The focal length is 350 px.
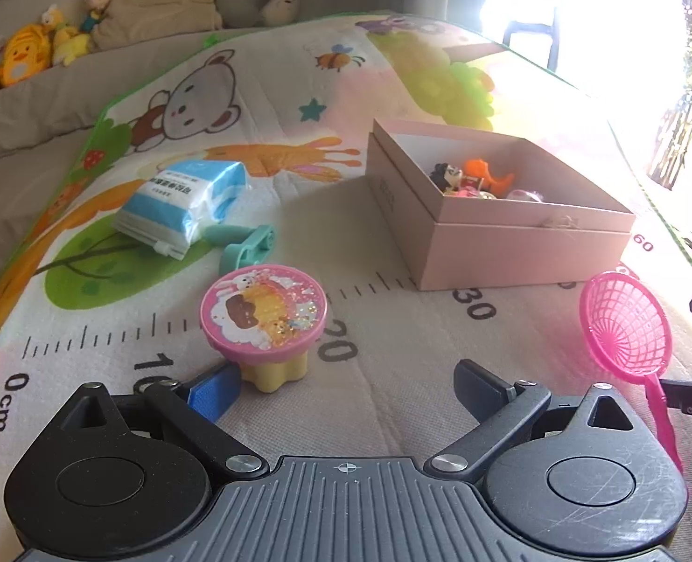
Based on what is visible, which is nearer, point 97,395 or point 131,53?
point 97,395

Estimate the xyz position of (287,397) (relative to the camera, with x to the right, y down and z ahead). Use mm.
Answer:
(-28, 56, 161)

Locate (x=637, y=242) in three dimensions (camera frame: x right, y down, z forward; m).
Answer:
(0.357, -0.046, 0.317)

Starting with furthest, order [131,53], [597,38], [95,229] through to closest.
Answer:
[597,38] > [131,53] > [95,229]

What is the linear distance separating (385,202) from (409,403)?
0.610 feet

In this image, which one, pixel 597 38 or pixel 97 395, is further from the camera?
pixel 597 38

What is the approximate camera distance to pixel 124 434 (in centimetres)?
6.2

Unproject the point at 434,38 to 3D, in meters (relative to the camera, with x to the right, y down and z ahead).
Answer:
(0.159, -0.436, 0.504)

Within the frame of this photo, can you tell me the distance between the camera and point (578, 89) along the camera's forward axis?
470 millimetres

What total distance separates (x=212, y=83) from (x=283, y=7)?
680 mm

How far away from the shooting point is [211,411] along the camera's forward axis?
0.106 m

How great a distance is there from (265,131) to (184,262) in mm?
369

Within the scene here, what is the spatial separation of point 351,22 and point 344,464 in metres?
0.759

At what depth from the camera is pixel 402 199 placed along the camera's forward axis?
0.252 meters

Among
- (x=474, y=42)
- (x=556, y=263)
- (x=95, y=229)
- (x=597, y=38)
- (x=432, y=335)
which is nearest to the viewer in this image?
(x=432, y=335)

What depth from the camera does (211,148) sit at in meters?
0.487

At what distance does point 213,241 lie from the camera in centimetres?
25.2

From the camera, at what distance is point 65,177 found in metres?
0.543

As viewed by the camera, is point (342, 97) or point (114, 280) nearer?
point (114, 280)

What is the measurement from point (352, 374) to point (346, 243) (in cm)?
12.2

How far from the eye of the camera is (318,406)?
0.521ft

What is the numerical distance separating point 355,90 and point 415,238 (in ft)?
1.272

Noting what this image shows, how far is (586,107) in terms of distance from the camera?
457 mm
